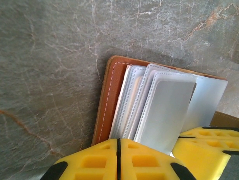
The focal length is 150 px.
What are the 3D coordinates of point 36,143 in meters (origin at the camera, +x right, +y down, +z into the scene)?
(-0.041, 0.026, 0.073)

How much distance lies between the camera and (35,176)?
0.260 ft

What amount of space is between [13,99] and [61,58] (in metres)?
0.026

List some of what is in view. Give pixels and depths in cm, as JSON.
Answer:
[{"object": "grey card", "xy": [168, 112], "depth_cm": 11.1}]

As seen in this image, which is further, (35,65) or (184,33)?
(184,33)

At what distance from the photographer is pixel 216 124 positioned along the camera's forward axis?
0.603 feet

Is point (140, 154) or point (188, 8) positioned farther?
point (188, 8)

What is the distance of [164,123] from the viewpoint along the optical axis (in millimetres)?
113

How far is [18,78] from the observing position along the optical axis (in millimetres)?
59

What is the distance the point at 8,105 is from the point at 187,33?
118 mm

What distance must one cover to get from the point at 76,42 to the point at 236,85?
0.237m

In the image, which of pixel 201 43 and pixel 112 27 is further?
pixel 201 43

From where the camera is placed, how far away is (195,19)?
11.1 centimetres

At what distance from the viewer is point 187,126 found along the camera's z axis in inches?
5.69

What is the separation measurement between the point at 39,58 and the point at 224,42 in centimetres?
16.7

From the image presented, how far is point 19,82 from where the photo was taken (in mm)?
60

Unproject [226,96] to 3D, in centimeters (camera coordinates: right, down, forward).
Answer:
(14.7, 0.9, 20.9)

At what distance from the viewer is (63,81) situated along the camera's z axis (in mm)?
70
